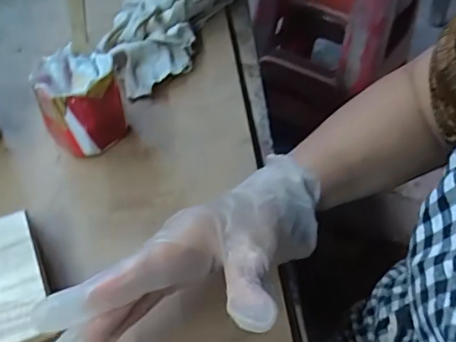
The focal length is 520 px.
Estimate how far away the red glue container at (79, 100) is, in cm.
47.2
